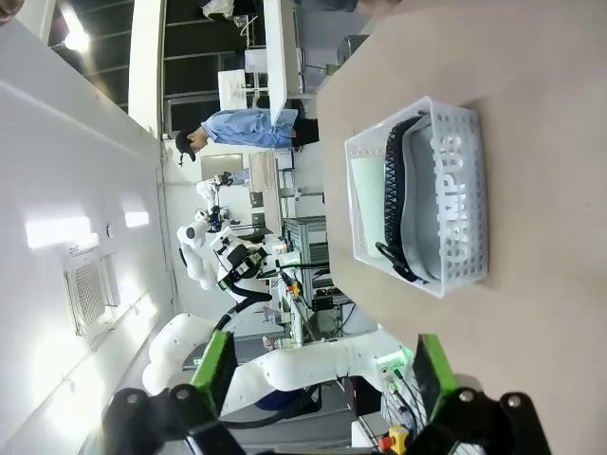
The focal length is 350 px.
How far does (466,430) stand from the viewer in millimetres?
80

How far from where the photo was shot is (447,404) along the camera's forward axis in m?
0.089

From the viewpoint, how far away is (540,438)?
6.8cm

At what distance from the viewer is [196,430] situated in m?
0.082

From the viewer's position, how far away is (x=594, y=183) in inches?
8.21

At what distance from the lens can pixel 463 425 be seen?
81mm

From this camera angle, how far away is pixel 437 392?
0.097 meters

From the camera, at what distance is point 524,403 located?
0.260 feet
